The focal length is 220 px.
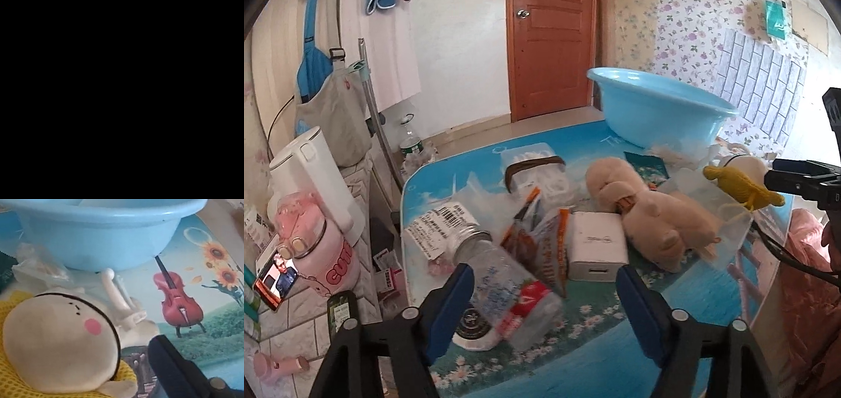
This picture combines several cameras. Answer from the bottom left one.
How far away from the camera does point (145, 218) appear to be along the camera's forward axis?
148 millimetres

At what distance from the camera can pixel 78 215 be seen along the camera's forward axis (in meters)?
0.139

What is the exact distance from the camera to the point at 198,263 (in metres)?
0.272

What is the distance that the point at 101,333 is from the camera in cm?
12.8

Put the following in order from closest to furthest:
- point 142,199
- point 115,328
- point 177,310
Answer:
point 115,328, point 177,310, point 142,199

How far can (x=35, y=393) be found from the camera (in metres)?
0.105

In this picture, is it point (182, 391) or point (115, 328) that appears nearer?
point (182, 391)

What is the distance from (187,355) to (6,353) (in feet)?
0.481

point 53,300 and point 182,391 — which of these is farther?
point 53,300

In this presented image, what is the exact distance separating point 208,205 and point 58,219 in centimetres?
185.1

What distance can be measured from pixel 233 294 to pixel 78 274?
0.612 feet

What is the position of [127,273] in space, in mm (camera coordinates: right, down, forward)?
(6, -27, 244)

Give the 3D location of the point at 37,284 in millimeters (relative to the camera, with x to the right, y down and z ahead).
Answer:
(-82, -13, 204)

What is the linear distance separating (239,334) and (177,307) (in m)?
0.076

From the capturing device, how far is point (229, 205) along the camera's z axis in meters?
1.588

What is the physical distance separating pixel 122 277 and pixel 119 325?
0.356 ft

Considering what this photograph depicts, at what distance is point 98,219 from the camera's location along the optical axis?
142 mm

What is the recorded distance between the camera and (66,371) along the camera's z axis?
0.113 metres

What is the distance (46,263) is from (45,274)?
1.1 cm

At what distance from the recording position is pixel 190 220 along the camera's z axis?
34.5 cm

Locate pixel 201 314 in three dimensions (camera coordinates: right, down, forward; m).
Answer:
(0.084, 0.017, 0.219)

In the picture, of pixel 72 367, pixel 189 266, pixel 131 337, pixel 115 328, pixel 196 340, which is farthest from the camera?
pixel 189 266

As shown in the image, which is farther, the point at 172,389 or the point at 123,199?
the point at 123,199
